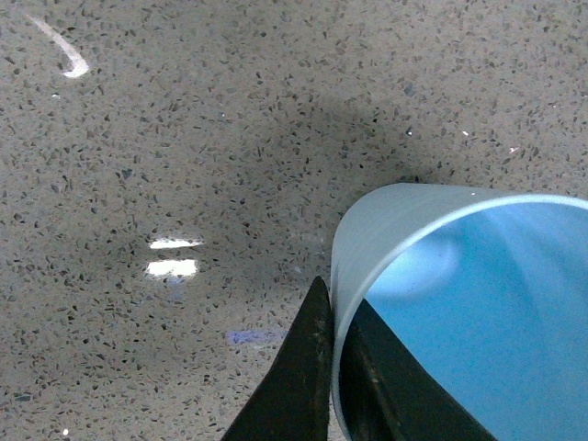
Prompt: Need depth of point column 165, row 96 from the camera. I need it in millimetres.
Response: 139 mm

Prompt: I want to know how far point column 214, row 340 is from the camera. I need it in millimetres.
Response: 156 mm

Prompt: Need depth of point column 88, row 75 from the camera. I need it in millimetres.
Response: 134 mm

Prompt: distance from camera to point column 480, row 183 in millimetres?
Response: 162 mm

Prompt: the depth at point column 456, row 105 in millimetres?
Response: 155 mm

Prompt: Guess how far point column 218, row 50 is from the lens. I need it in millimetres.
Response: 139 mm

